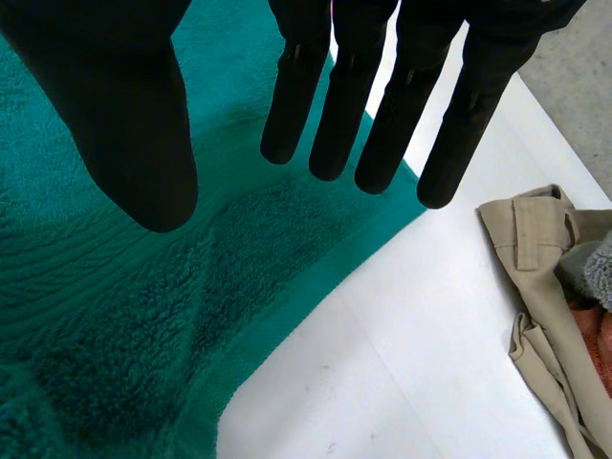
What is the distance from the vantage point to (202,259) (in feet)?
0.594

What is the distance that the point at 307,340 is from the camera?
198 millimetres

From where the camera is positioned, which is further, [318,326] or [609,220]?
[609,220]

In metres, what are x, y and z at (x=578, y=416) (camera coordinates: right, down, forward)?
(0.186, 0.128, 0.252)

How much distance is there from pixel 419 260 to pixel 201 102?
16.8 cm

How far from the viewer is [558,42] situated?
49.0 centimetres

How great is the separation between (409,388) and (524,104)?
0.433 meters

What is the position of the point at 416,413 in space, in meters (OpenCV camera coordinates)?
(0.065, 0.107, 0.214)

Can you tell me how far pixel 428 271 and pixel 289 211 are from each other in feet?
0.346

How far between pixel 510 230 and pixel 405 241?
0.095 metres

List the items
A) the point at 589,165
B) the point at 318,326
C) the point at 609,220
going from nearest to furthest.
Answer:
the point at 318,326 < the point at 609,220 < the point at 589,165

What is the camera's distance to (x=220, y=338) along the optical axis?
17.2 cm

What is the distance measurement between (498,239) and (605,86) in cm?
35.5

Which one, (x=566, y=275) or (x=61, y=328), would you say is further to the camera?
(x=566, y=275)

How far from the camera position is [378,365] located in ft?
0.694

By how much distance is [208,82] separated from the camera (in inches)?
8.65

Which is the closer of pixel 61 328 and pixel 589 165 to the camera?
pixel 61 328

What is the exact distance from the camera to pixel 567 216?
1.010 feet

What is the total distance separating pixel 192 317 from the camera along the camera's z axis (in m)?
0.169

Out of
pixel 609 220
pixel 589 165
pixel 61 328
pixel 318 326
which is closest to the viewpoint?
pixel 61 328

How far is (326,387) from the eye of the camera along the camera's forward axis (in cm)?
19.5

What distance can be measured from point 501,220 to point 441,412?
0.496 ft

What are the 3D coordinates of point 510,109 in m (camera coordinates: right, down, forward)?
(0.249, -0.141, 0.449)
